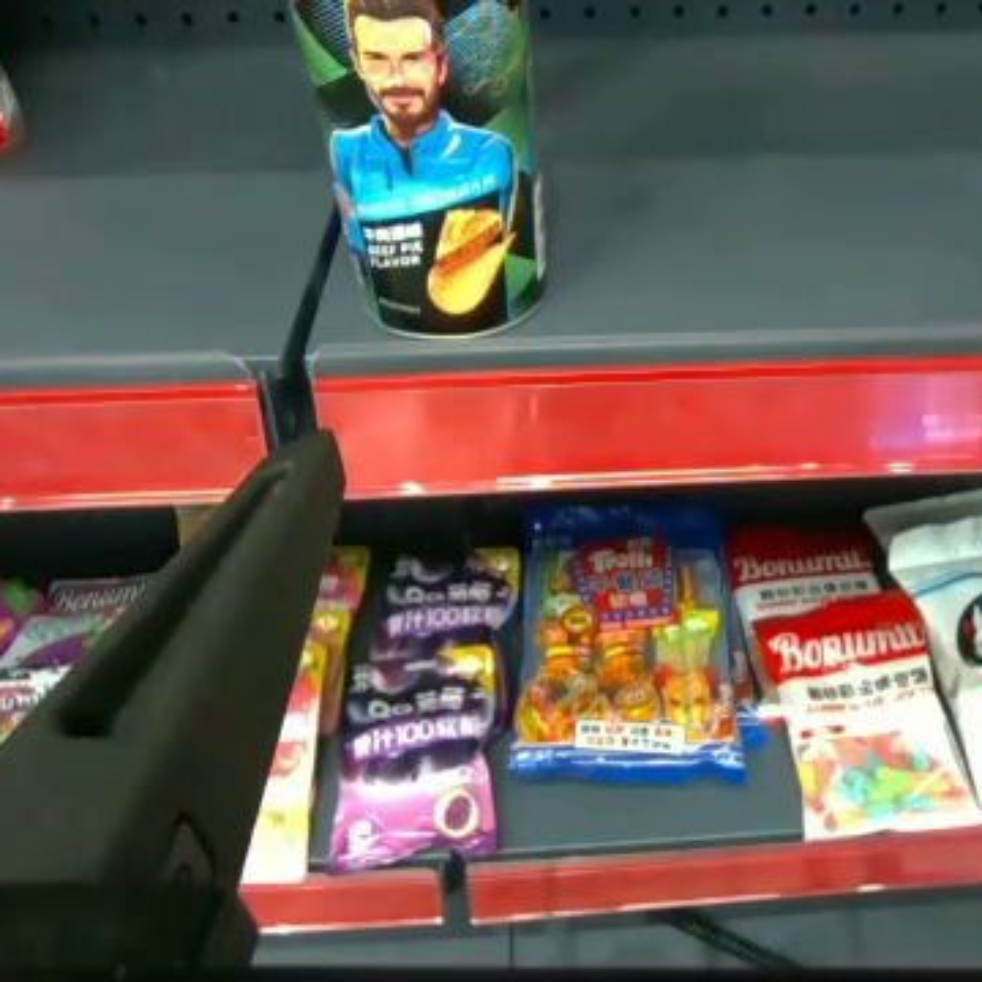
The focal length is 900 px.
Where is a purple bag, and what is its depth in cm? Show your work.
Pixel: (424, 691)
Endpoints: (343, 703), (501, 717)
Size in the image = sqrt((501 - 343)**2 + (717 - 703)**2) = 159 px
Actual size ~ 11.5 cm
Depth = focal length * actual size / size in the image = 900 * 11.5 / 159 = 65.1 cm
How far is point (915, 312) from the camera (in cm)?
30.5
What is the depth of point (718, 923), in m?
0.921
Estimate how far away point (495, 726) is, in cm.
62.9
